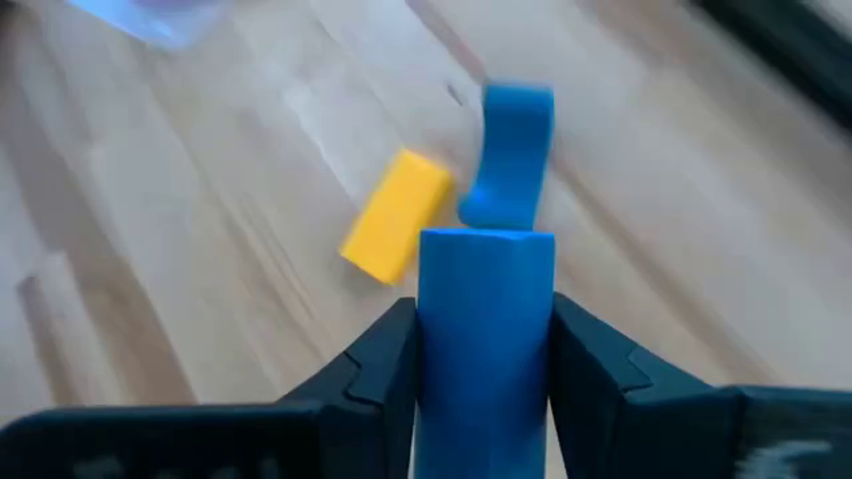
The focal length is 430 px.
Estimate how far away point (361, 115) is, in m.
0.237
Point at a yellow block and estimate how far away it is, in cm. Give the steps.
Pixel: (394, 213)
Opposite edges: (367, 270), (428, 159)
Size in the image = √((428 − 367)² + (270 − 159)²) = 127 px
Actual size ≈ 6.0 cm
Depth = focal length × actual size / size in the image = 430 × 6.0 / 127 = 20.3 cm
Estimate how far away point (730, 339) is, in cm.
17.6
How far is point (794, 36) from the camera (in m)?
0.175
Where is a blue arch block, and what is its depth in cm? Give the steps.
Pixel: (513, 140)
Opposite edges: (483, 151), (546, 165)
Size in the image = √((546 − 483)² + (165 − 151)²) = 65 px
Actual size ≈ 3.0 cm
Depth = focal length × actual size / size in the image = 430 × 3.0 / 65 = 19.8 cm
